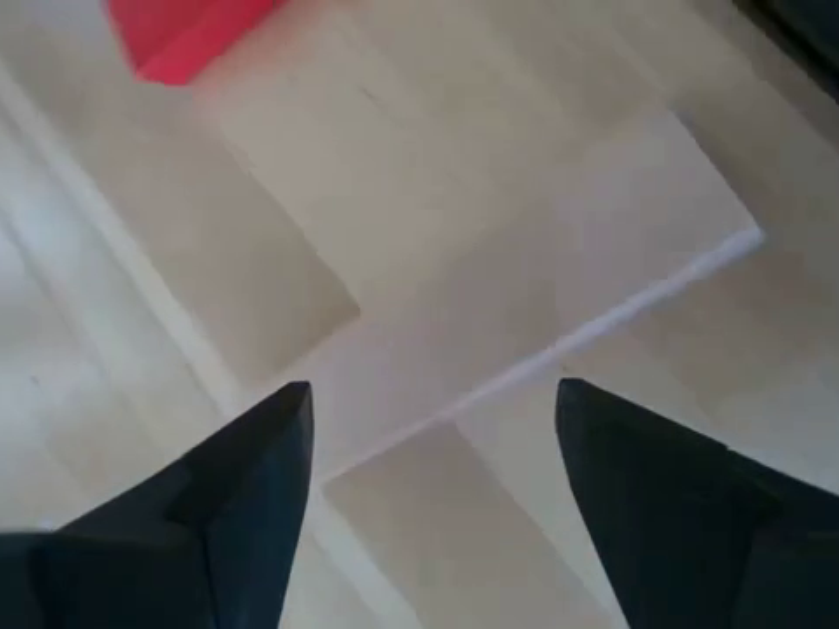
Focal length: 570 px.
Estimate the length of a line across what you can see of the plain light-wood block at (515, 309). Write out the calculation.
True span: about 3.0 cm
Edge pixels: (478, 246), (547, 364)
Span in the image = sqrt((547 - 478)^2 + (364 - 246)^2) = 137 px
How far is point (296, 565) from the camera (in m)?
0.170
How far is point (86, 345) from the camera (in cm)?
19.8
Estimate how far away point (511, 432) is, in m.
0.133
